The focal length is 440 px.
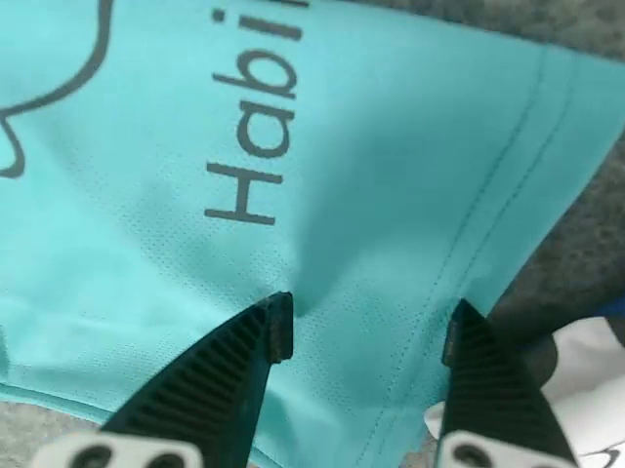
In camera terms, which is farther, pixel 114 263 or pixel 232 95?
pixel 114 263

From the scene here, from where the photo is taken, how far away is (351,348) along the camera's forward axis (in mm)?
132

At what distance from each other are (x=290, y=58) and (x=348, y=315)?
2.78 inches

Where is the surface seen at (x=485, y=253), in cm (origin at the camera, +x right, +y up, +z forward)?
(4.2, -0.5, 11.3)

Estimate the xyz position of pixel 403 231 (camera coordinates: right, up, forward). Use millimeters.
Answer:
(21, 1, 113)

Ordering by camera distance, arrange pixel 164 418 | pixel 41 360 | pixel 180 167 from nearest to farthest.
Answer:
1. pixel 164 418
2. pixel 180 167
3. pixel 41 360

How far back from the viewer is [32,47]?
98mm

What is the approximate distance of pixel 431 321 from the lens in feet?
0.41

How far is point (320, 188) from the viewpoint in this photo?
109 mm

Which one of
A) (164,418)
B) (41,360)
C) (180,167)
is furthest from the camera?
(41,360)

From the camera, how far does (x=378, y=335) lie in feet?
0.42

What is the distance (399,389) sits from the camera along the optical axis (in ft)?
0.45

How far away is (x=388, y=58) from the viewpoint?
0.305 feet

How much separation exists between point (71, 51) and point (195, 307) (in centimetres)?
7.2

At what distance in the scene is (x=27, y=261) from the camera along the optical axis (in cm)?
12.7

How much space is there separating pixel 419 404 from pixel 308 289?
0.172ft

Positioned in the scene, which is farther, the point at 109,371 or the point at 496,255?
the point at 109,371

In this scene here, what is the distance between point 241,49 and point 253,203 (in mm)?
36

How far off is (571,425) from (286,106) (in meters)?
0.10

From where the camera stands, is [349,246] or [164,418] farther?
[349,246]

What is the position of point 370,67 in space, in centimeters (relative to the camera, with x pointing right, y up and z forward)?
(1.0, 3.6, 9.4)

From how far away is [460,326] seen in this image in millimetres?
108

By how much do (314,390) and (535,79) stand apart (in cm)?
10.4
